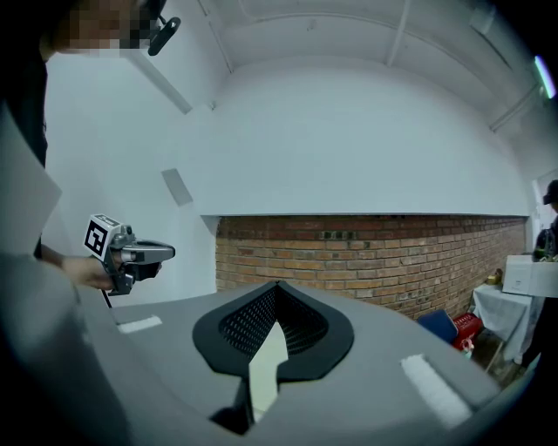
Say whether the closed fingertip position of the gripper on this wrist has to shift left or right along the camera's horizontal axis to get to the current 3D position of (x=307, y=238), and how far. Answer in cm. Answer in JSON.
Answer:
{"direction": "right", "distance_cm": 17.0}

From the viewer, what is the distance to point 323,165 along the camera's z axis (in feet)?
2.095

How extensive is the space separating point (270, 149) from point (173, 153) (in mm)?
570

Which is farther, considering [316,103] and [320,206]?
[316,103]

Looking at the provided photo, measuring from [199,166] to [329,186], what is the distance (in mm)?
769

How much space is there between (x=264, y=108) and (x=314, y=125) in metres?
0.389

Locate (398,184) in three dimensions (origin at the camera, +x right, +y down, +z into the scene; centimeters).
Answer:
(64.3, -19.3, 55.3)

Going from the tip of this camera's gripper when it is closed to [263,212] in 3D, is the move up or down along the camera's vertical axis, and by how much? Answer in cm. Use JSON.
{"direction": "up", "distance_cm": 9.3}

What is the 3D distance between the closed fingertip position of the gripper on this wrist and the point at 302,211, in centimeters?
54.6

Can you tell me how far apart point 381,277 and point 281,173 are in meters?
0.850

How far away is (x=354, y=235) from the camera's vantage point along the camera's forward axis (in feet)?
2.330

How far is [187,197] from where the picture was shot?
677mm

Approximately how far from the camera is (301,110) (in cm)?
70.4

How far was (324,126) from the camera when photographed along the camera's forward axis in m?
0.662

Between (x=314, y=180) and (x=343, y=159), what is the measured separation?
0.202 metres

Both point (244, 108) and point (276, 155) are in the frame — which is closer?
point (276, 155)

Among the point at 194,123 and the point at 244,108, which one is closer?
the point at 194,123

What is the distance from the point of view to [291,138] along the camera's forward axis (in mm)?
687

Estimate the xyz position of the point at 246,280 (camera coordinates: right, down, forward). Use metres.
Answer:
(-0.214, 0.388, 0.790)

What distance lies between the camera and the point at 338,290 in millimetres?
683

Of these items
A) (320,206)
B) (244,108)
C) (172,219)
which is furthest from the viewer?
(244,108)

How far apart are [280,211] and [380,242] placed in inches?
24.84

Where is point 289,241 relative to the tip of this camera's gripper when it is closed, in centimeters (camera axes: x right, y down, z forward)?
(6.4, 7.7, 66.9)

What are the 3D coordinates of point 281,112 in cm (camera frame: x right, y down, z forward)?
(1.1, -70.6, 72.6)

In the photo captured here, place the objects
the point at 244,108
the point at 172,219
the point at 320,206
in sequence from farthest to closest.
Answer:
the point at 244,108 > the point at 172,219 > the point at 320,206

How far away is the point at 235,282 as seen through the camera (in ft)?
2.623

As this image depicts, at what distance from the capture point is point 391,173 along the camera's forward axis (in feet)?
1.859
